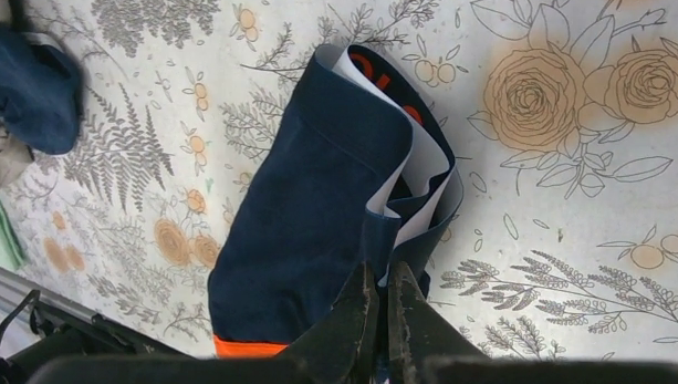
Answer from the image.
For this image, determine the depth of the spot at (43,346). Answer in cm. 50.8 centimeters
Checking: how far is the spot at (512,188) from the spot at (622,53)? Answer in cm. 6.7 centimeters
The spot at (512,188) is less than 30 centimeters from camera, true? Yes
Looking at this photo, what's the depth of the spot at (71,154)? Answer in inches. 16.5 inches
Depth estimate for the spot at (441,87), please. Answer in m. 0.206 meters
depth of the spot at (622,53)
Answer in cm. 16.1 centimeters
